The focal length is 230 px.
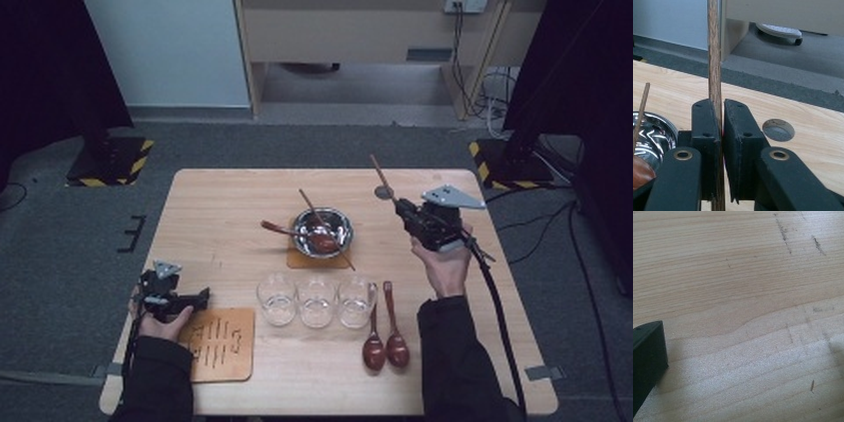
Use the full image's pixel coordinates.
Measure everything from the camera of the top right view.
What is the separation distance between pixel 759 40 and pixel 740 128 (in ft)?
6.473

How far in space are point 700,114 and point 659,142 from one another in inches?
9.34

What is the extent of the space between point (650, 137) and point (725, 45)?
1410mm

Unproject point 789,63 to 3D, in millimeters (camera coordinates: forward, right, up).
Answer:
(1725, 351, 303)

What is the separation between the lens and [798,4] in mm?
1316

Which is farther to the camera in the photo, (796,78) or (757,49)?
(757,49)

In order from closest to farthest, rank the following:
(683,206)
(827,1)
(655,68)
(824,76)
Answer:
1. (683,206)
2. (655,68)
3. (827,1)
4. (824,76)

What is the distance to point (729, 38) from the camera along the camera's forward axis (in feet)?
5.500

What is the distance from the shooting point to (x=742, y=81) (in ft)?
4.996

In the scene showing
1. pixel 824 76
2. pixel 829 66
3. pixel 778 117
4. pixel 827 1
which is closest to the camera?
pixel 778 117

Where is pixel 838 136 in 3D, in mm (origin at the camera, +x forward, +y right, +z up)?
(385, 150, -47)

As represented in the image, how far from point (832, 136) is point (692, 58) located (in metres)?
1.445

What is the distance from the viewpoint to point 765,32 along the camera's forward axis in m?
2.087

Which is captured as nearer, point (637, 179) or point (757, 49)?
point (637, 179)

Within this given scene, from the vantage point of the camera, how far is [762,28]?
1.935 meters

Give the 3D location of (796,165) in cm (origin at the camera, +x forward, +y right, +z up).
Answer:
(6.8, 1.6, -1.7)

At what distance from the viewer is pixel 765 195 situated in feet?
0.240

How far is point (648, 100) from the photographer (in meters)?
0.408

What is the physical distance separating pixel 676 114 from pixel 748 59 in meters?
1.394

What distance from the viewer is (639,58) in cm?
163.7

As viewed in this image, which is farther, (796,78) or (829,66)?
(829,66)

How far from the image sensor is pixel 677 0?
148.9 cm
